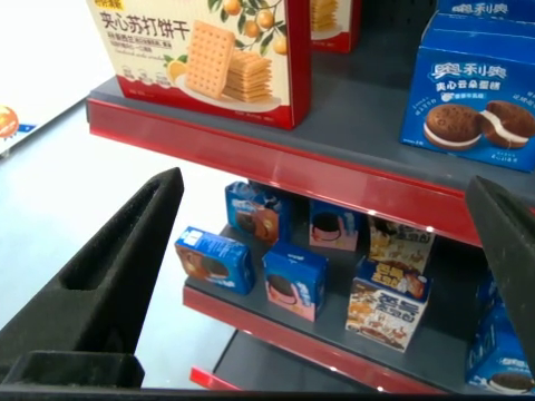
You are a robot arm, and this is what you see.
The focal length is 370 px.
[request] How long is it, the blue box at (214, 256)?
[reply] 0.152 m
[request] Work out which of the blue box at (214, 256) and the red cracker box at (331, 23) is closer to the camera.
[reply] the red cracker box
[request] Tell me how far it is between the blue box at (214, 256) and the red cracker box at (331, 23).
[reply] 0.414 m
